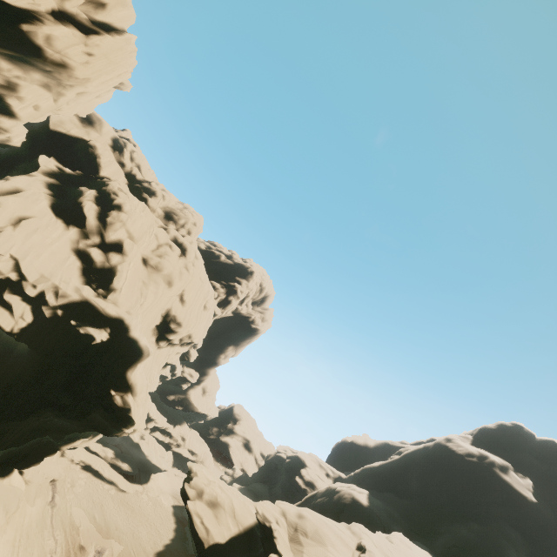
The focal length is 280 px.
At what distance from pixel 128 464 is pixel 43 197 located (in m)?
44.7

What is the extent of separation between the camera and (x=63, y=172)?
109 feet

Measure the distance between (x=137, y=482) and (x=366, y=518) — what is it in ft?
120

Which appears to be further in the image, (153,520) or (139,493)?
(139,493)

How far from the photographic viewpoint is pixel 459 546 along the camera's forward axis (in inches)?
1380

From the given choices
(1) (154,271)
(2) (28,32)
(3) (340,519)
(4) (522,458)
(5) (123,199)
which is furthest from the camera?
(4) (522,458)

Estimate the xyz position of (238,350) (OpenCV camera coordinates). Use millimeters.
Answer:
(-10617, 18836, 73062)

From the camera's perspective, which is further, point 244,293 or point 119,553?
point 244,293

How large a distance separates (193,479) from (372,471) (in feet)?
132

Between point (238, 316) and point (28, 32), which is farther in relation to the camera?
point (238, 316)

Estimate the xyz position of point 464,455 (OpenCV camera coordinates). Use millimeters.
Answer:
(30628, 29194, 45906)

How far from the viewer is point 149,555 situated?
35.7 meters

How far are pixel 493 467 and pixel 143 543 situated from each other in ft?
170

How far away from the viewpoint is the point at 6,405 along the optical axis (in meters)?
18.3

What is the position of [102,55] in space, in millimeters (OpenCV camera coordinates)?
(-15850, -20077, 25047)

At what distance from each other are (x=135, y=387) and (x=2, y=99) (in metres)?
29.2

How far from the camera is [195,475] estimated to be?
25.3 meters

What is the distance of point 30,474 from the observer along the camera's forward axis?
33188 mm

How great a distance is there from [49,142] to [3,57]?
47.1 ft

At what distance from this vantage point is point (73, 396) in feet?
63.6

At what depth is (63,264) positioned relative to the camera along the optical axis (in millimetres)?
23188

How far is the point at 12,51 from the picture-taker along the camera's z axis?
22.0 m

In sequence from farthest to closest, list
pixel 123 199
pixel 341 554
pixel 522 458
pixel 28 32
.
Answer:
pixel 522 458 → pixel 123 199 → pixel 28 32 → pixel 341 554
